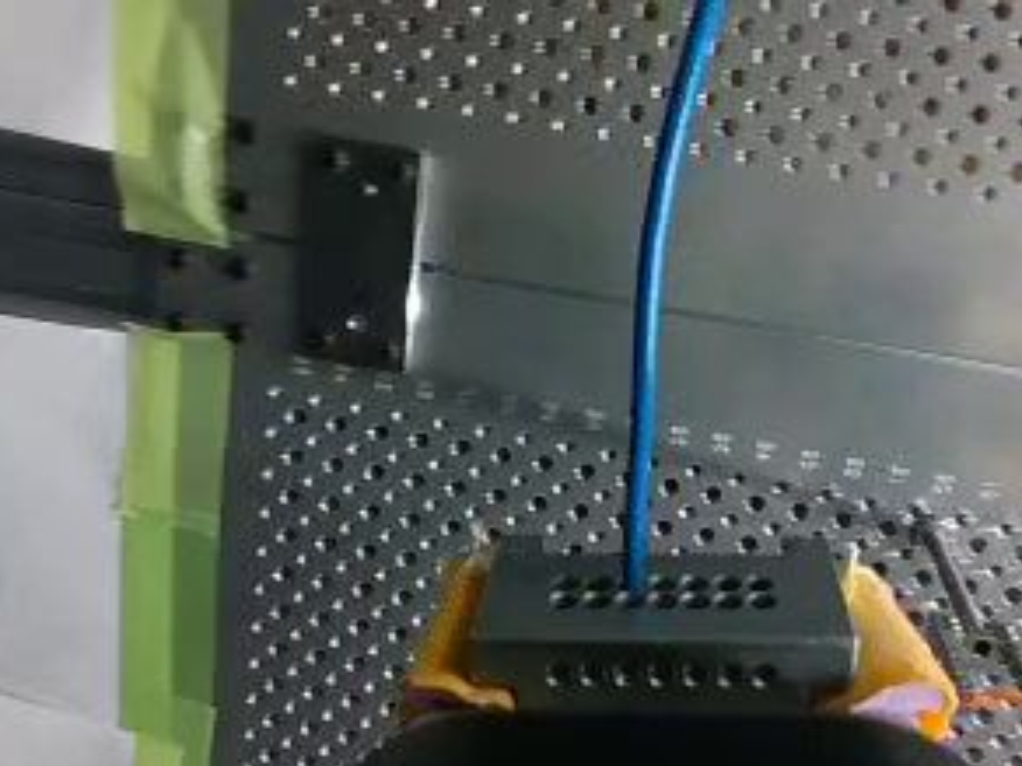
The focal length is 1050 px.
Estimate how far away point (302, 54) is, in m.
0.46
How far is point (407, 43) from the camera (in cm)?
45.1
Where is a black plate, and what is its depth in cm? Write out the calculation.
Position in the image: (362, 253)
Edge pixels: (348, 363), (360, 140)
Size in pixels = √((360 − 348)² + (363 − 140)²) = 223 px
Actual size ≈ 9.9 cm
Depth = focal length × actual size ÷ size in pixels = 1050 × 9.9 ÷ 223 = 46.6 cm
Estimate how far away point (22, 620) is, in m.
0.54
